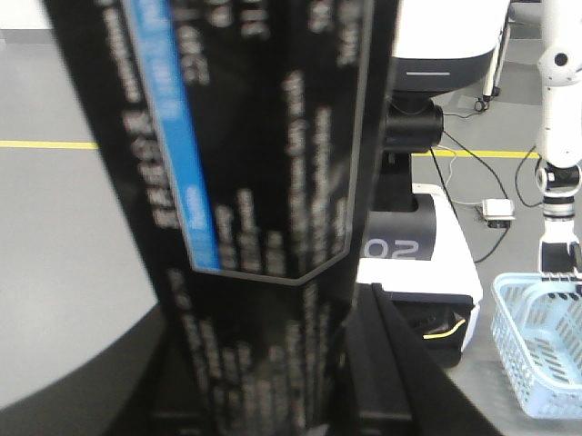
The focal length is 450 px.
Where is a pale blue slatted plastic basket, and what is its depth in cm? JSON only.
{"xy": [536, 327], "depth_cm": 121.3}
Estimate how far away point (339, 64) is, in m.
0.050
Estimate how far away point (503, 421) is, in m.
1.116
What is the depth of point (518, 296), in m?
1.152
